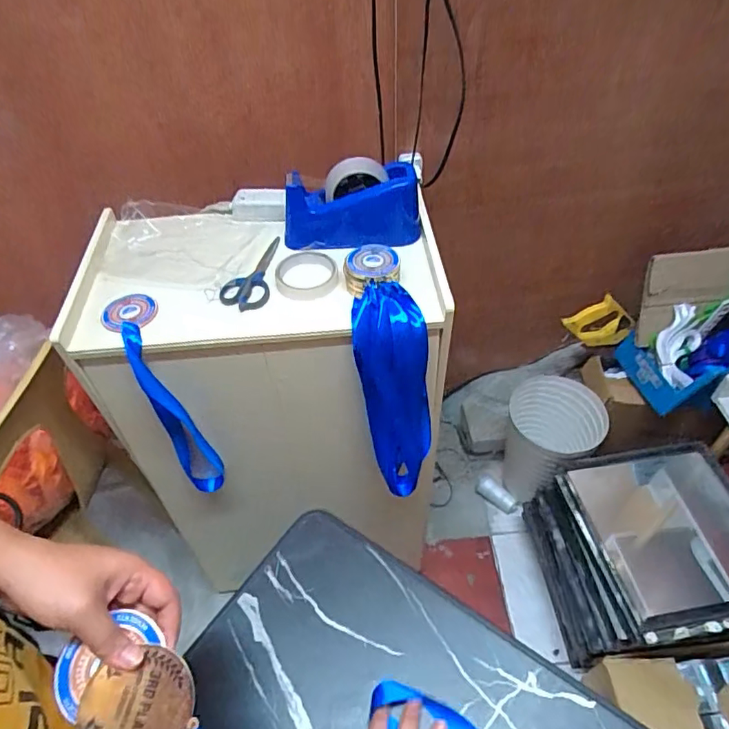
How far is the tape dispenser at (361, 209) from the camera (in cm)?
79.6
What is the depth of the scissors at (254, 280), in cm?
78.0
